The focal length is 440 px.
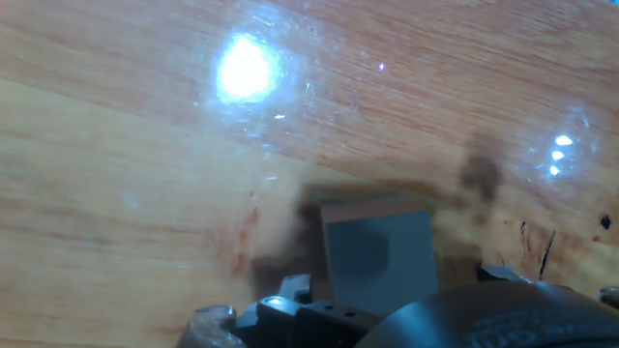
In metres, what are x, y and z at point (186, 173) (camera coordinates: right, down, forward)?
(-0.089, -0.002, 0.300)

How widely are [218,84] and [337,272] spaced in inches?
5.81

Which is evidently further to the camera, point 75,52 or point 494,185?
point 494,185

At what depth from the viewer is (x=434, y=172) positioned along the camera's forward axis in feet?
1.026

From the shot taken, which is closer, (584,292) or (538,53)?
(538,53)

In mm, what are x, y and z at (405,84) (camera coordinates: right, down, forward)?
(63, -64, 305)

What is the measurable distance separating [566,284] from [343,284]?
18.9cm

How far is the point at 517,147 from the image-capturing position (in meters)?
0.315

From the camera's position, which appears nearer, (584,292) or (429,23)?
(429,23)

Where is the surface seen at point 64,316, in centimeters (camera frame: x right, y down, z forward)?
(-17.3, 9.6, 30.2)

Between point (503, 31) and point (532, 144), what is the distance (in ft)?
0.271

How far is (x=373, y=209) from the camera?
10.73 inches

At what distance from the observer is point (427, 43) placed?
30.4 centimetres

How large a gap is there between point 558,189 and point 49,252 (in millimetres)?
360

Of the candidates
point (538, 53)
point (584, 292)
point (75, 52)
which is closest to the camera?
point (75, 52)

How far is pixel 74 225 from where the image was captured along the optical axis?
29.7cm

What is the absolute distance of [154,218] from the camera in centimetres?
30.1

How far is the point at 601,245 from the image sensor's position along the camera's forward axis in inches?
12.91

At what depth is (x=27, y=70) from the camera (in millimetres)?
286

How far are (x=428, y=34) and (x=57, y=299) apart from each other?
0.313 m

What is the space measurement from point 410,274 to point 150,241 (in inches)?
6.92

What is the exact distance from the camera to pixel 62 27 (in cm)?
28.5

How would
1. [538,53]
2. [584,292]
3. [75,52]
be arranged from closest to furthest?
1. [75,52]
2. [538,53]
3. [584,292]
